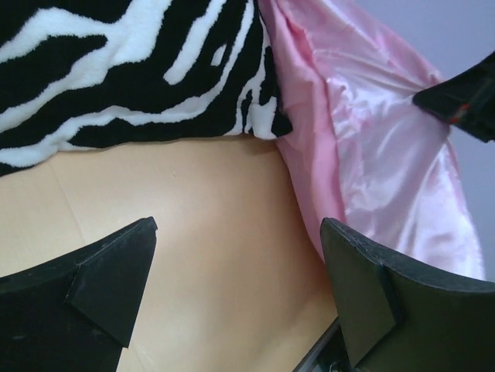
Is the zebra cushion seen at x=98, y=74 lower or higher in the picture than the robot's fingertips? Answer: higher
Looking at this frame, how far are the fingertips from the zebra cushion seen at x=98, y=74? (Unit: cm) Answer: 25.3
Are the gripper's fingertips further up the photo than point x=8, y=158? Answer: no
